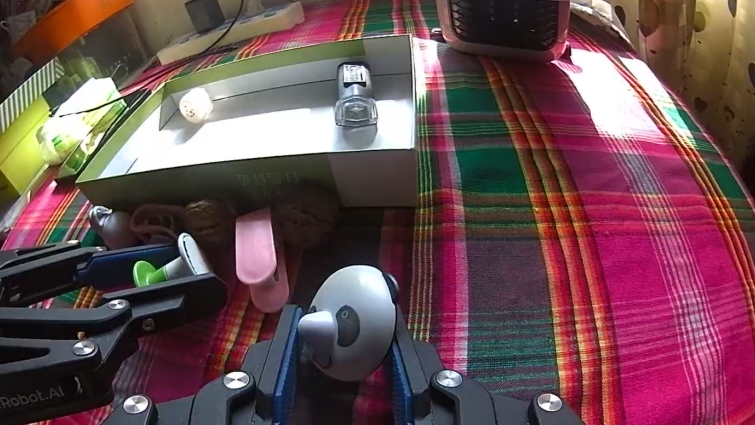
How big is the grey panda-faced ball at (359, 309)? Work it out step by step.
Physical span ≈ 3.9 cm
Edge pixels: (323, 371), (382, 272)
Apparent span = √((382 − 323)² + (371 − 272)²) = 115 px
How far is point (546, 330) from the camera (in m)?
0.111
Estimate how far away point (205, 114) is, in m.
0.268
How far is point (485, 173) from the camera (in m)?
0.167
